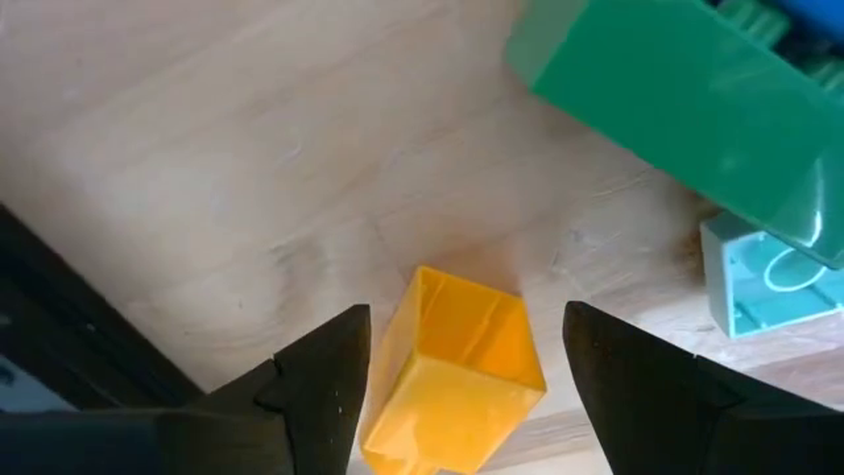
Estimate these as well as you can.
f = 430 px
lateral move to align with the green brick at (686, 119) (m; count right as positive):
0.02
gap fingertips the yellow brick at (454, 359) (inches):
1
